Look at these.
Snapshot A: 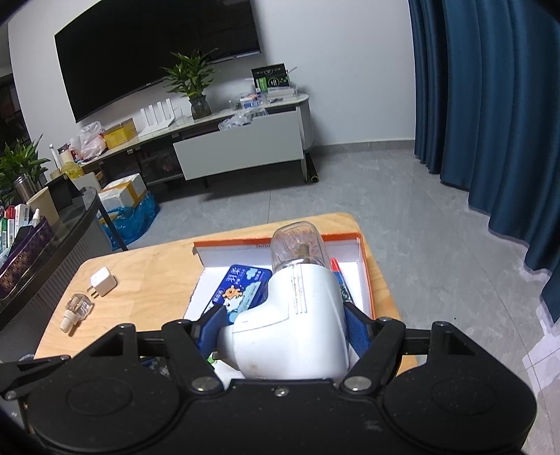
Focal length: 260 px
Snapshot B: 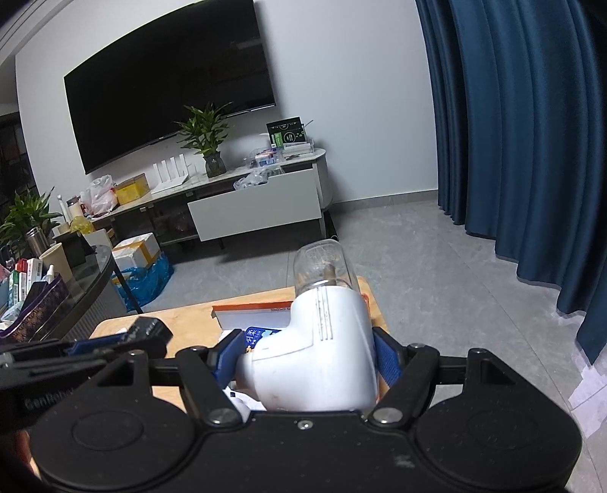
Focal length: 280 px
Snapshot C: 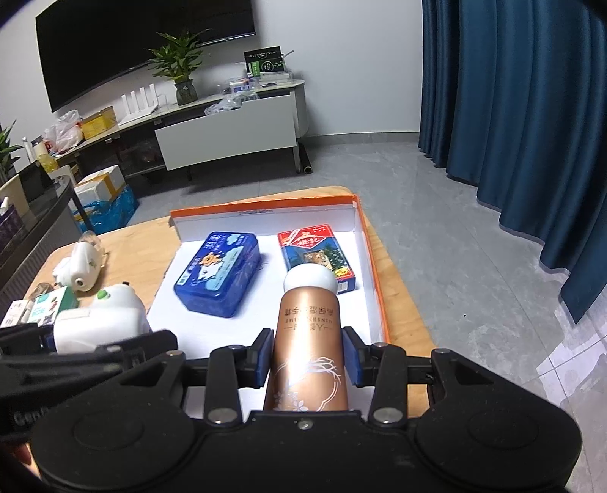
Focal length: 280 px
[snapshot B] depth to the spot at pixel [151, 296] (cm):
126.8
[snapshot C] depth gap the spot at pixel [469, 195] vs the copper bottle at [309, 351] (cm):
98.8
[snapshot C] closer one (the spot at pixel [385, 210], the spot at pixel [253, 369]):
spot at pixel [253, 369]
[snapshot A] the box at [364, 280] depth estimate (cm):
27.3
